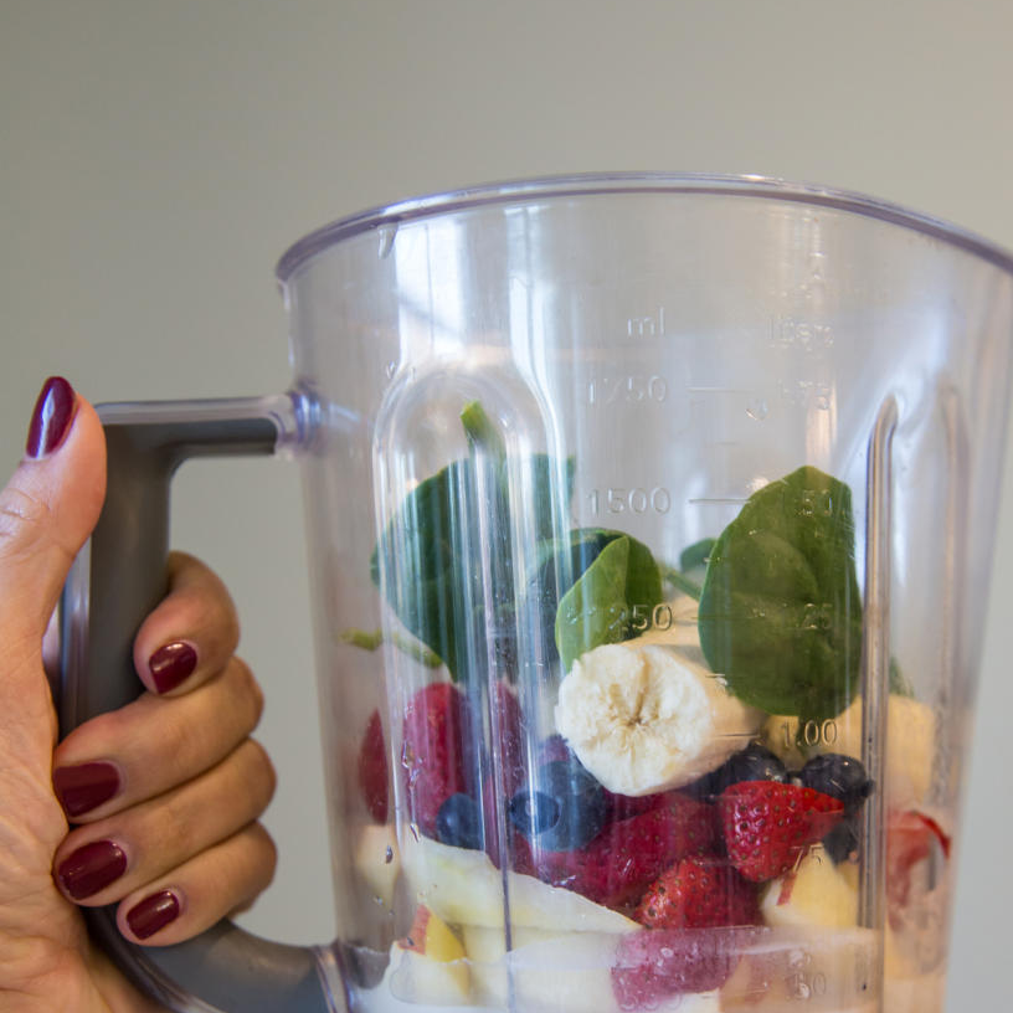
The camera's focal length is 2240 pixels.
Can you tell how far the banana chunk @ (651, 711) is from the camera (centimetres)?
39.2 centimetres

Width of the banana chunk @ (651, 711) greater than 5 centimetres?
No

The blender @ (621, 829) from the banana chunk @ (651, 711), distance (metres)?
0.022 metres

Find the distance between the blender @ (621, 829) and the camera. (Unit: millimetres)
394 millimetres

